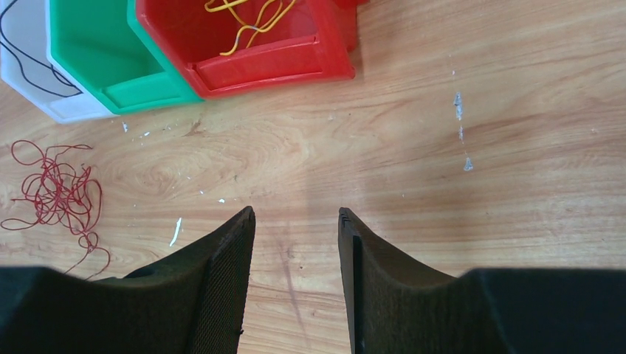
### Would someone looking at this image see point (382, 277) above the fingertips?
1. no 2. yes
1. no

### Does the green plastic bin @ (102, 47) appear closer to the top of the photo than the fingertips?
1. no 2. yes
2. yes

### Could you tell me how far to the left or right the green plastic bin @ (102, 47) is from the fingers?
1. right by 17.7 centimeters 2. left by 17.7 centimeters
2. left by 17.7 centimeters

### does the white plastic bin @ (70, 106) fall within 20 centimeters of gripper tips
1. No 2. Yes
1. No

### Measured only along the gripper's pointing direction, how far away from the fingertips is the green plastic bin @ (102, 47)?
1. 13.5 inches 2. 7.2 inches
2. 7.2 inches

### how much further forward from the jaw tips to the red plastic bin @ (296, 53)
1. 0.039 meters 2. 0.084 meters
2. 0.084 meters

